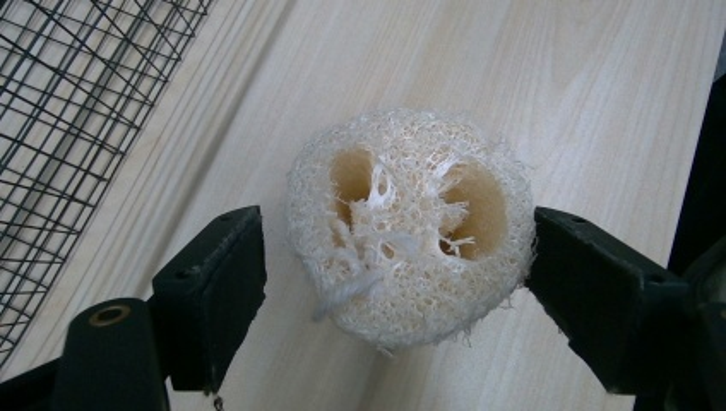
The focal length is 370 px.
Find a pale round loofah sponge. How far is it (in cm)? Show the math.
Pixel: (411, 209)
Edges: (292, 242), (533, 209)
Size in the image = √((533 − 292)² + (242 − 209)²) = 243 px
Actual size ≈ 5.9 cm
Depth = focal length × actual size / size in the image = 370 × 5.9 / 243 = 9.0 cm
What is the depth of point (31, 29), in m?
0.180
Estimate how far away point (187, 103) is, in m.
0.175
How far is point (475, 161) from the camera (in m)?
0.095
